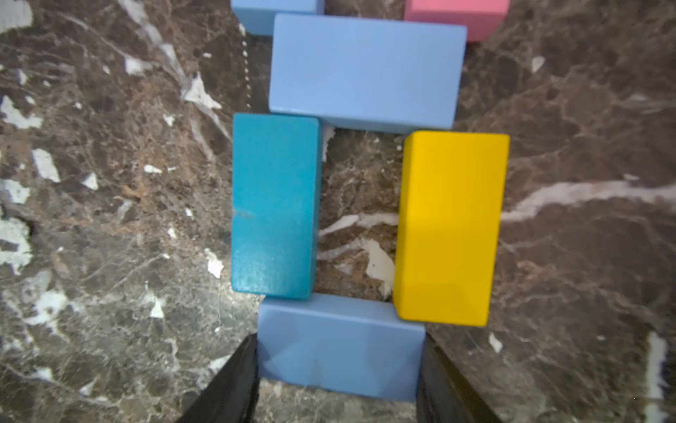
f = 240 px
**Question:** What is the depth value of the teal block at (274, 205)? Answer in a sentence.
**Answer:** The distance from the camera to the teal block at (274, 205) is 8.3 cm.

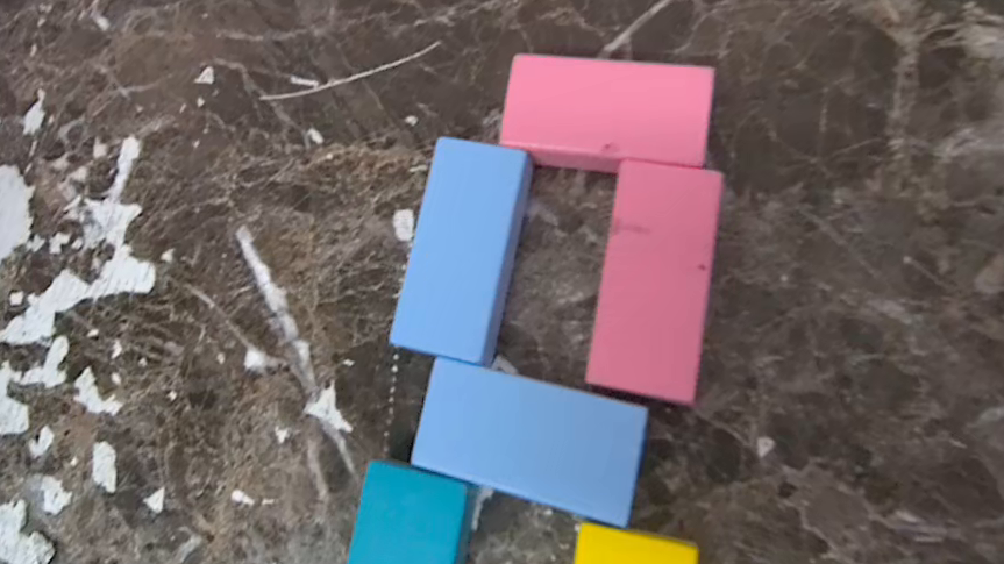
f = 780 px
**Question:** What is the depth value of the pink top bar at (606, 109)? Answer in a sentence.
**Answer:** The distance from the camera to the pink top bar at (606, 109) is 23.1 cm.

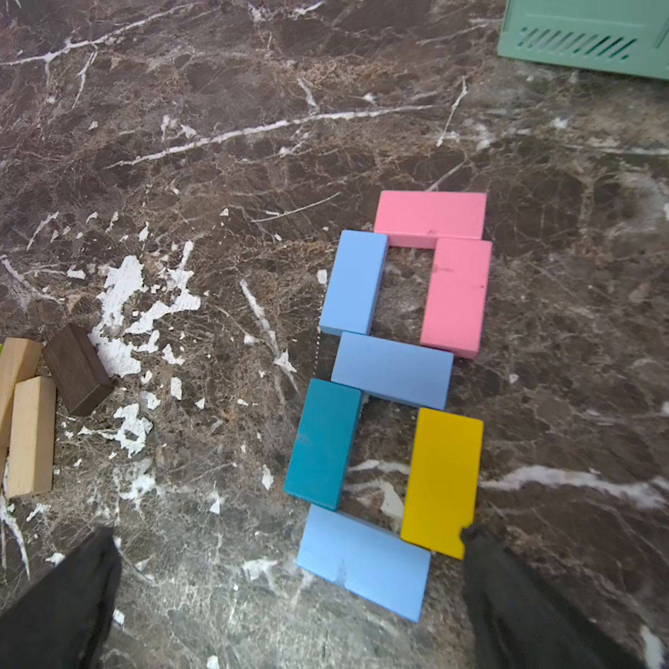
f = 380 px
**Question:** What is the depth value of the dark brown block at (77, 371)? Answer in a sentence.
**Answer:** The distance from the camera to the dark brown block at (77, 371) is 26.4 cm.

